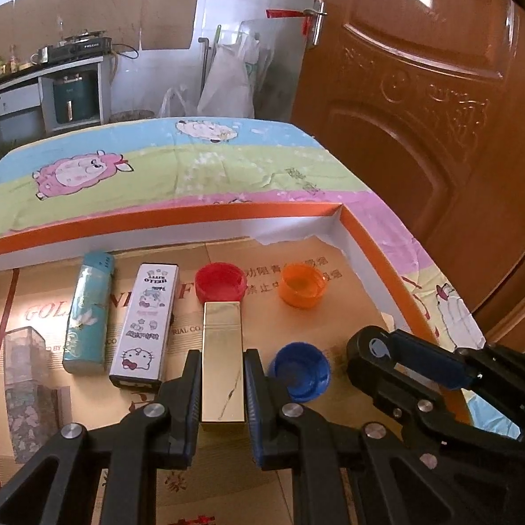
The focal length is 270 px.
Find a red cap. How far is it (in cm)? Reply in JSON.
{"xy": [221, 282], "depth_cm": 16.1}
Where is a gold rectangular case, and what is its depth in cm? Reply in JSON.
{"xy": [223, 332], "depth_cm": 12.3}
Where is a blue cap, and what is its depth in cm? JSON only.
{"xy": [300, 370], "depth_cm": 13.0}
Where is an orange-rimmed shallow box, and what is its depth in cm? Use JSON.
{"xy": [156, 215], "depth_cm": 16.9}
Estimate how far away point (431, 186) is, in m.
0.407
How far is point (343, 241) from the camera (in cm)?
20.0
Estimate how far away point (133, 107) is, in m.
1.445
